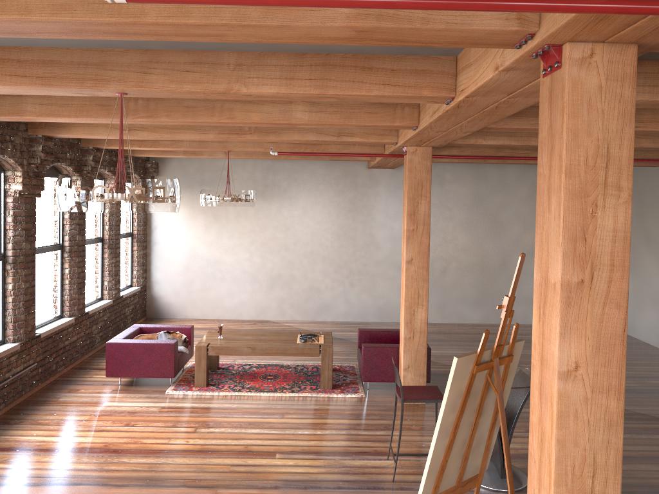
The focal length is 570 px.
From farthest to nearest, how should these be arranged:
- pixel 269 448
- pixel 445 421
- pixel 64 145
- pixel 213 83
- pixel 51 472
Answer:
1. pixel 64 145
2. pixel 269 448
3. pixel 51 472
4. pixel 213 83
5. pixel 445 421

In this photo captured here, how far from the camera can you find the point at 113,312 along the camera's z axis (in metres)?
9.65

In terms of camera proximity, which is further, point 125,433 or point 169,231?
point 169,231

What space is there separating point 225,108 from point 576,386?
3.88 metres

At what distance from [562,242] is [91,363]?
7.65 meters

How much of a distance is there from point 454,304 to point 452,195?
2.21 meters

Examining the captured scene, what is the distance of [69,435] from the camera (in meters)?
5.74

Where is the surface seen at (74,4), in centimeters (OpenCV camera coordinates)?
(-103, -87, 230)

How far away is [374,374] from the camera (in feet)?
23.5

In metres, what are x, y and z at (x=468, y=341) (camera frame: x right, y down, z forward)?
(2.45, 2.12, 10.04)

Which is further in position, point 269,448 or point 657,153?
point 657,153

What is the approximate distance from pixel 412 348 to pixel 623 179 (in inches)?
188

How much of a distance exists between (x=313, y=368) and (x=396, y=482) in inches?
130

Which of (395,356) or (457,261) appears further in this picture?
(457,261)

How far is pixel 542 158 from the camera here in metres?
2.56

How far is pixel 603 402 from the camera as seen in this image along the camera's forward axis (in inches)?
93.6

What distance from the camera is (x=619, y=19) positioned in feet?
6.71

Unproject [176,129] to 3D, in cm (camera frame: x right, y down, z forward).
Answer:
(-180, -107, 669)

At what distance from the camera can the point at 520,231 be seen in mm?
11474

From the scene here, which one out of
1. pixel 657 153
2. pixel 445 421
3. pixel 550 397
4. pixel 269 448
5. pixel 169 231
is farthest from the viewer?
pixel 169 231

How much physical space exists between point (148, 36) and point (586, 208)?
2020mm

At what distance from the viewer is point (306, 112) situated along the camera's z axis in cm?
524

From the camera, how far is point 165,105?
5224 mm
